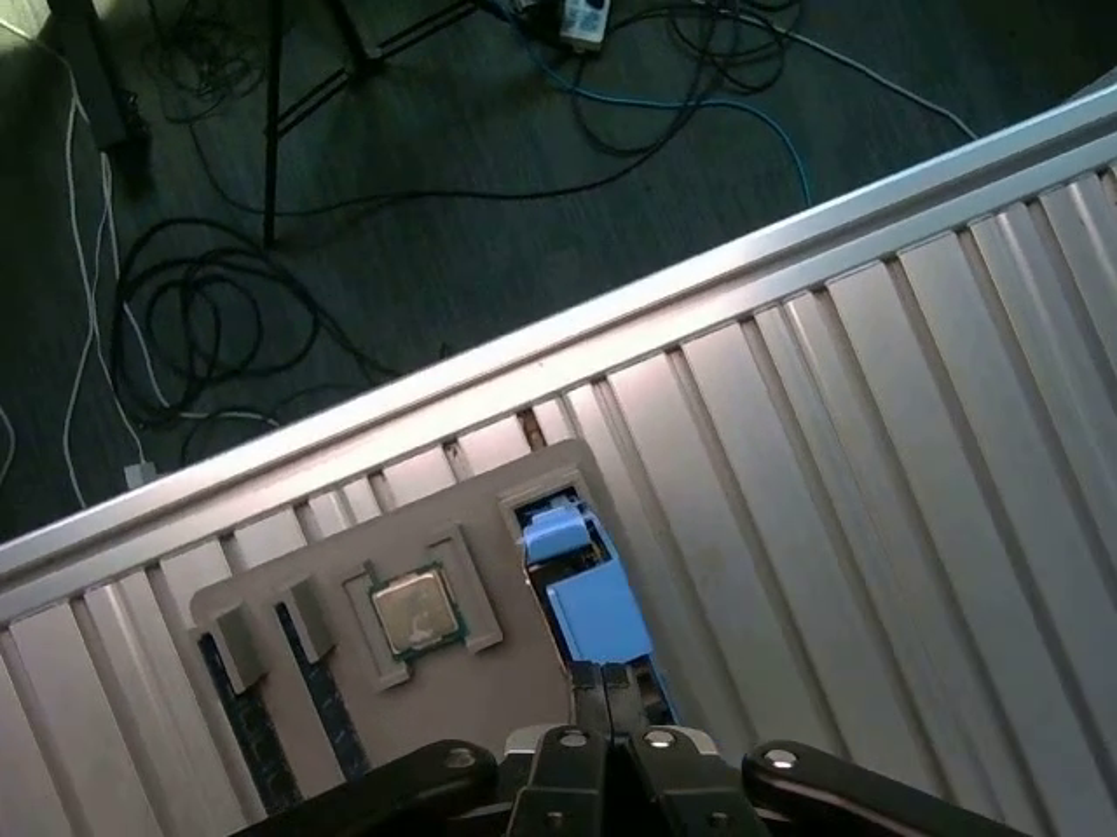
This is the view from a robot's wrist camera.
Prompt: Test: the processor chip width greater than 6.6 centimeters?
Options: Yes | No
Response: No

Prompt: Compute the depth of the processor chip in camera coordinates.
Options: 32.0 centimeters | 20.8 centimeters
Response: 32.0 centimeters

